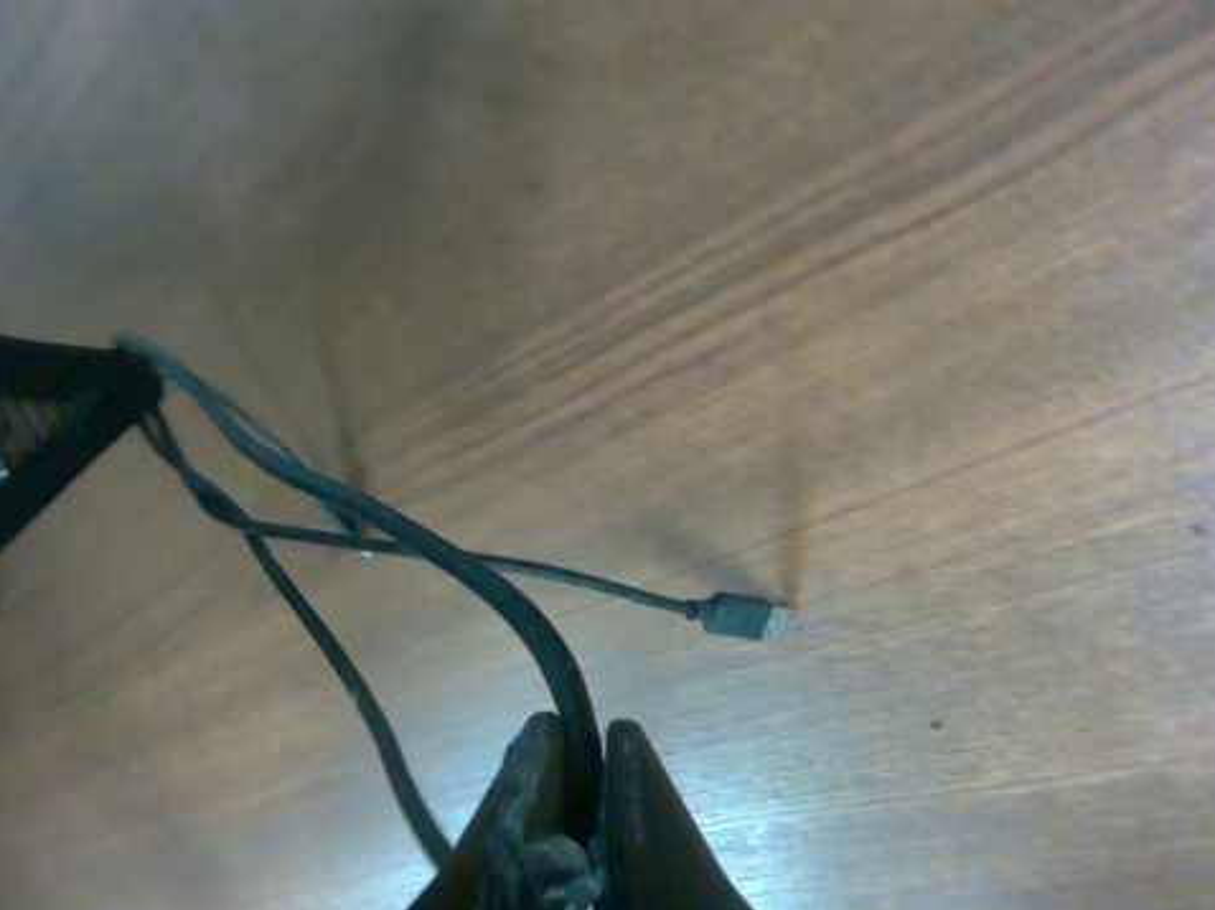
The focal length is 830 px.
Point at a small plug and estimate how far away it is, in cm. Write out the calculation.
Location: (748, 618)
Edges: (697, 611), (792, 623)
Apparent span = sqrt((792 - 697)**2 + (623 - 611)**2) = 96 px
Actual span ~ 3.6 cm
Distance from the camera = focal length * actual span / apparent span = 830 * 3.6 / 96 = 31.1 cm
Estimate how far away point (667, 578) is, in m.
0.32
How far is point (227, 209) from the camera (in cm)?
38.5
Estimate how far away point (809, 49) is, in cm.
24.7
